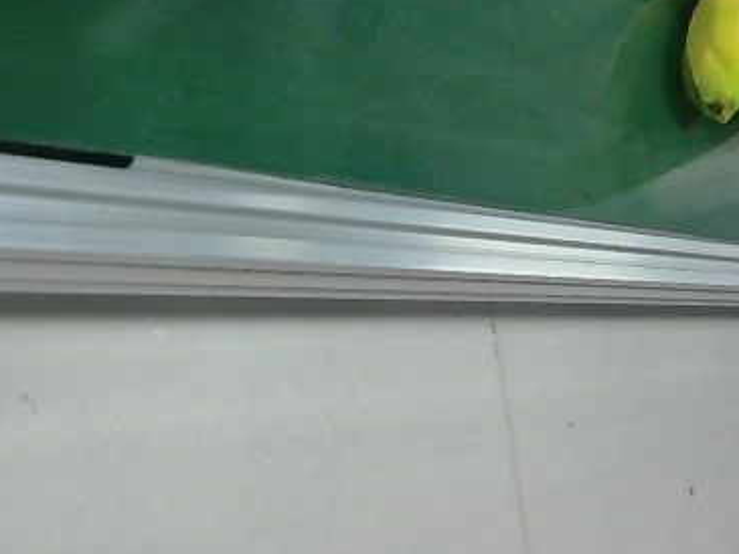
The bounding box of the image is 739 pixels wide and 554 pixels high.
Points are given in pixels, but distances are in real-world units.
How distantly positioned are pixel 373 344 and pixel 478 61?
24.1cm

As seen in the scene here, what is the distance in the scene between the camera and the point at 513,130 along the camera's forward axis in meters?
0.311

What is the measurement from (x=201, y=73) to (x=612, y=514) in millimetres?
510

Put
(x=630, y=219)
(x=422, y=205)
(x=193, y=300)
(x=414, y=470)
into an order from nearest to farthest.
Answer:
(x=422, y=205)
(x=630, y=219)
(x=193, y=300)
(x=414, y=470)

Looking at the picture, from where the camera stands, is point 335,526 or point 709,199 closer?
point 709,199

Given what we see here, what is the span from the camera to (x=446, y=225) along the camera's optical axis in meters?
0.277

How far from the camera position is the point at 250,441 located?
45.0 cm

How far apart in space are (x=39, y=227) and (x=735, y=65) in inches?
12.87

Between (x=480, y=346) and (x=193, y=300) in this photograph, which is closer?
(x=193, y=300)

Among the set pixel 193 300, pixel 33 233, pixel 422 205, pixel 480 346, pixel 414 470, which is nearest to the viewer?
pixel 33 233

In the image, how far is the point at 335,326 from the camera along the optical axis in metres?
0.500

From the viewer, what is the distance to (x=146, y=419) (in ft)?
1.362

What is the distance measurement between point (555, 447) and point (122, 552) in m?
0.308

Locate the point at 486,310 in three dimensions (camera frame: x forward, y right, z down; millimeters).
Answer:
(589, 74, 21)

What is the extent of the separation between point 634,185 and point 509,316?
0.809 feet

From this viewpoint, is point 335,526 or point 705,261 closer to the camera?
point 705,261

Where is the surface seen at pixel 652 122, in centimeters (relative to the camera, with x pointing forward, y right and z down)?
(38.7, 12.0, -6.5)

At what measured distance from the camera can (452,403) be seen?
55.0 centimetres

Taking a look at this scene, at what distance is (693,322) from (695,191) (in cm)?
39.3

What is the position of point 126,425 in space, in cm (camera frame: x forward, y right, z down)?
(40.9, -10.3, 6.3)

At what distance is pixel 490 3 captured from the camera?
316 millimetres

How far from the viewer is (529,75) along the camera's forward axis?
324mm

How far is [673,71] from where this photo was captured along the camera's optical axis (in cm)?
41.1
